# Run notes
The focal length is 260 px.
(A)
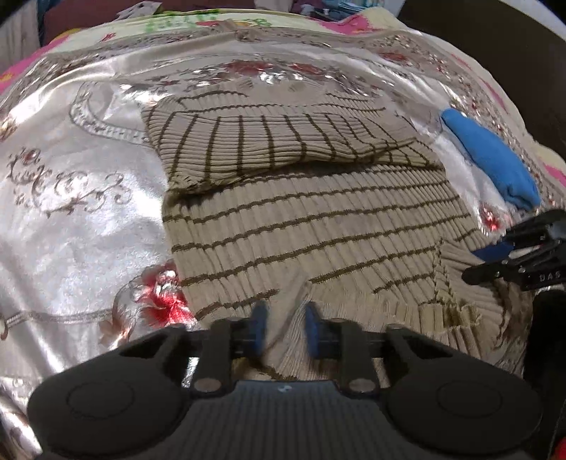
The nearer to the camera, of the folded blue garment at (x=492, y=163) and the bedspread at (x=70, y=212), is the bedspread.
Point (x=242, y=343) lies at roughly 0.10 metres from the camera.
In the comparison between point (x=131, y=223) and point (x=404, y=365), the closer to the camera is point (x=404, y=365).
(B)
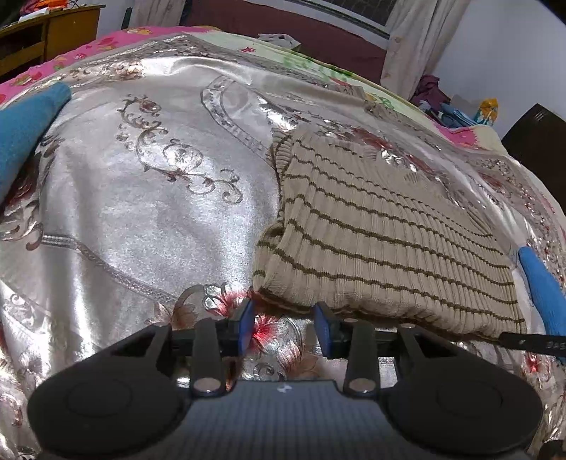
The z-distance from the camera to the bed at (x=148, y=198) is 0.19 metres.
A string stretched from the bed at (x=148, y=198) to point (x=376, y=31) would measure 2.29 metres.
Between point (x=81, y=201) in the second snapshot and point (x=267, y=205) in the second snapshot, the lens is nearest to point (x=81, y=201) in the second snapshot.
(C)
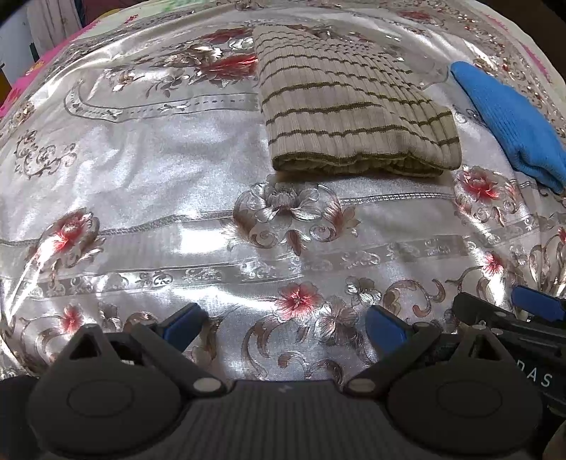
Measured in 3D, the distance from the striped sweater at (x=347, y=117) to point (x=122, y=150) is 0.23 metres.
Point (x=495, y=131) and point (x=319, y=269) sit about 0.32 metres from each other.
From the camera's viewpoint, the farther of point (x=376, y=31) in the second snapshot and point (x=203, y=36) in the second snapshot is point (x=376, y=31) in the second snapshot.
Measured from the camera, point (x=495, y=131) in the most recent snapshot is 0.25 metres away.
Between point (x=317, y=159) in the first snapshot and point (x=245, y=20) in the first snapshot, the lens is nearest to point (x=317, y=159) in the first snapshot.
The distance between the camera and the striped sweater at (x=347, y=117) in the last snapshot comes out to 0.20 metres.
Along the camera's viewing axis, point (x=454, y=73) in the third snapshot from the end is 0.59 metres out.
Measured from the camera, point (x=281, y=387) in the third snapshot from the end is 0.06 metres away.
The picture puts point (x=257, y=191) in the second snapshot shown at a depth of 0.25 metres.
